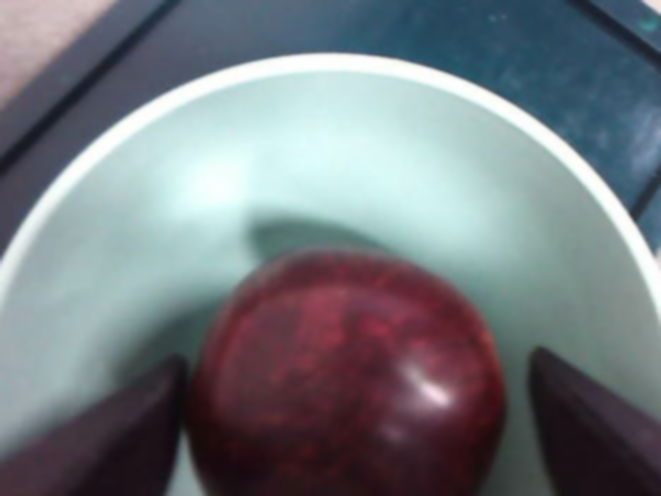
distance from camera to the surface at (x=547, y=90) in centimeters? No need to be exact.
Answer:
19 cm
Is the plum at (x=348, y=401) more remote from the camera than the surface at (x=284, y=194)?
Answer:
Nope
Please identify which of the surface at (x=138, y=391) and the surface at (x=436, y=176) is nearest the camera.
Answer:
The surface at (x=138, y=391)
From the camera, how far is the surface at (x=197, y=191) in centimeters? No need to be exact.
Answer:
14 cm
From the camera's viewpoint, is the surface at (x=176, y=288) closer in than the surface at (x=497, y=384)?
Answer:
Nope
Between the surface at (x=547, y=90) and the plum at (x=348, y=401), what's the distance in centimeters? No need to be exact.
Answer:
13 cm
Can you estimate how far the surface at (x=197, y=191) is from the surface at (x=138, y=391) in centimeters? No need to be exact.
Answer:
5 cm
